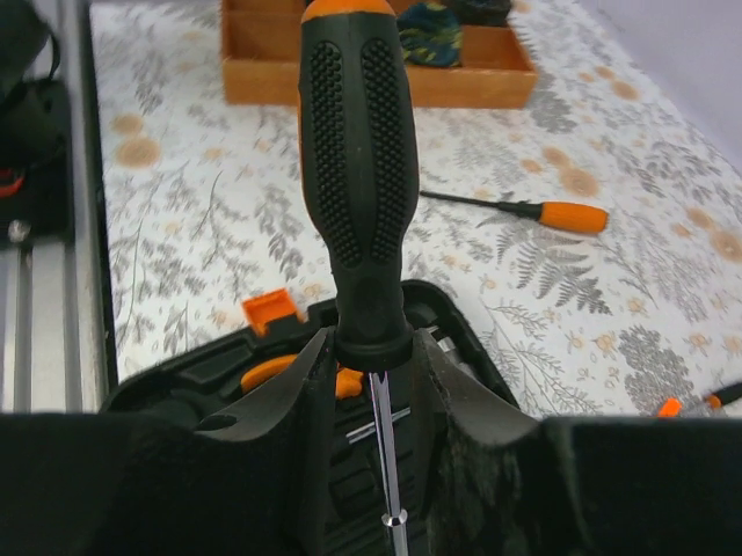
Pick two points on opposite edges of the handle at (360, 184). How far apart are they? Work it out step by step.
True size ≈ 2.8 cm
Edge pixels: (303, 188), (417, 182)
Apparent size = sqrt((417 - 303)^2 + (188 - 182)^2) = 114 px
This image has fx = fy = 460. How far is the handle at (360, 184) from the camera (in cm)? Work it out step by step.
Depth = focal length * true size / apparent size = 460 * 2.8 / 114 = 11.3 cm
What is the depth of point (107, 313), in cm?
34.1
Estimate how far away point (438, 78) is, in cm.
48.7
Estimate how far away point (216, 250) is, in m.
0.38
